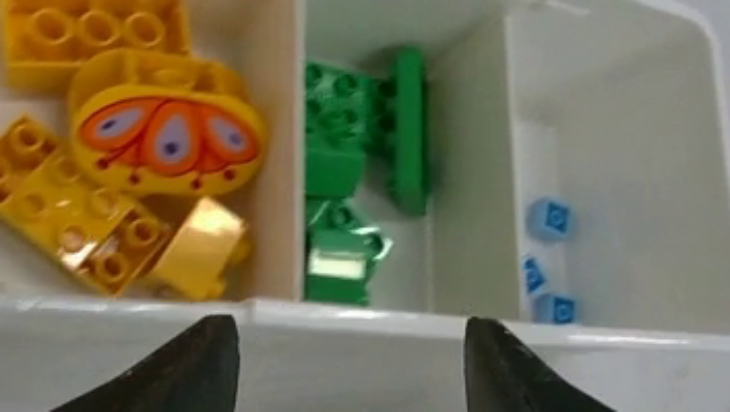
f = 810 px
[request] lateral offset of the light blue lego located at (557, 309) from the end effector's fingertips.
[reply] Right: 8 cm
[request] lateral offset of the small light blue plastic brick located at (546, 216) from the end effector's fingertips.
[reply] Right: 8 cm
[request] From where this photo was taken, how far away is the small light blue plastic brick located at (546, 216)?
[reply] 37 cm
[request] find the forward offset of the light blue lego located at (557, 309) from the fingertips along the gripper's pointing direction
[reply] 13 cm
